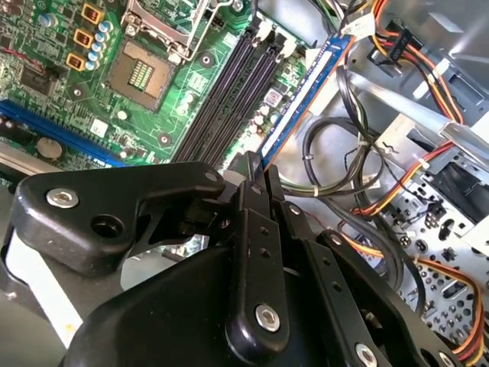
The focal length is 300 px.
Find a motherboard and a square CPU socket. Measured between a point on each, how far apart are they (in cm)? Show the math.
Motherboard: at (111, 83), depth ≈ 23.4 cm
Square CPU socket: at (141, 76), depth ≈ 23.3 cm
Offset in the image plane ≈ 2.5 cm
Depth offset = 23.4 - 23.3 = 0.1 cm
Distance = √(offset in the image plane² + depth offset²) = √(2.5² + 0.1²) = 2.5 cm
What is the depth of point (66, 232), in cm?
6.2
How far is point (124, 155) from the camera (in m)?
0.264
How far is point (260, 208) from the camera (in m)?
0.113
